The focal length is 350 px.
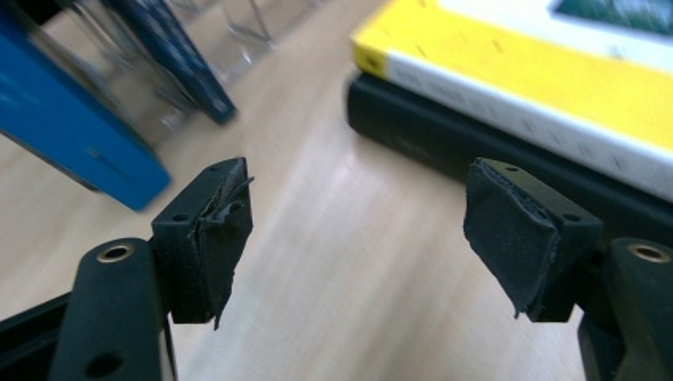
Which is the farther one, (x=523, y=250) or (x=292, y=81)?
(x=292, y=81)

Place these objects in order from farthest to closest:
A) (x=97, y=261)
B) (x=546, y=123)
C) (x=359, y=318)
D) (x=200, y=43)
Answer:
1. (x=200, y=43)
2. (x=359, y=318)
3. (x=546, y=123)
4. (x=97, y=261)

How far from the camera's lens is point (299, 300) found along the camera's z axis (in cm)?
16.1

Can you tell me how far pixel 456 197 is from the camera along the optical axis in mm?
173

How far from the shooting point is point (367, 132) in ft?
0.62

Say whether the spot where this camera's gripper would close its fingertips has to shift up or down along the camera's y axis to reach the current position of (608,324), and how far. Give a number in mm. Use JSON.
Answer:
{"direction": "down", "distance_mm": 23}

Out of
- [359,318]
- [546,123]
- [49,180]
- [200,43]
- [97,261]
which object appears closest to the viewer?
[97,261]

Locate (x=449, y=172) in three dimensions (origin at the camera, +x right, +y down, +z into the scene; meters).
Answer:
(0.056, -0.009, 0.170)

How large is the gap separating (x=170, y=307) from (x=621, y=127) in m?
0.15

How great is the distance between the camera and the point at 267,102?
0.23m

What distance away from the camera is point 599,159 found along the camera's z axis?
0.12m

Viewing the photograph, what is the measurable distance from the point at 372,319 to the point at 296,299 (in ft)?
0.12

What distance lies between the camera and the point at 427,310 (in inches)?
5.86

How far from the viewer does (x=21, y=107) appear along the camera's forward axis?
0.14m

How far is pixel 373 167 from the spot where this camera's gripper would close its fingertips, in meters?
0.08

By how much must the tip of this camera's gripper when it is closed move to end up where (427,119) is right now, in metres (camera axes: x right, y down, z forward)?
(0.032, -0.034, 0.046)

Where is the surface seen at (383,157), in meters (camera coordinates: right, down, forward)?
(0.026, -0.018, 0.194)

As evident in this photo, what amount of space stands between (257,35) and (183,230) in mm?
241

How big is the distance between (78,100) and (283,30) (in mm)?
165

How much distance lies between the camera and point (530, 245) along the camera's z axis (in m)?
0.08

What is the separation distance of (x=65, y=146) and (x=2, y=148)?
0.17m

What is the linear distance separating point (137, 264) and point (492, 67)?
0.14 metres

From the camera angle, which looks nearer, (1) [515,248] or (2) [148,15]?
(1) [515,248]

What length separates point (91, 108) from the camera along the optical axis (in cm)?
16.1

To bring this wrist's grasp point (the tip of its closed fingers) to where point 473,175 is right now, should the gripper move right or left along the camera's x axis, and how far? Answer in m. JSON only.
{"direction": "right", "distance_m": 0.029}

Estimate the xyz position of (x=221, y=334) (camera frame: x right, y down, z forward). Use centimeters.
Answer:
(-5.4, 6.7, 16.0)

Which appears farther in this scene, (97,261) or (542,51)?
(542,51)
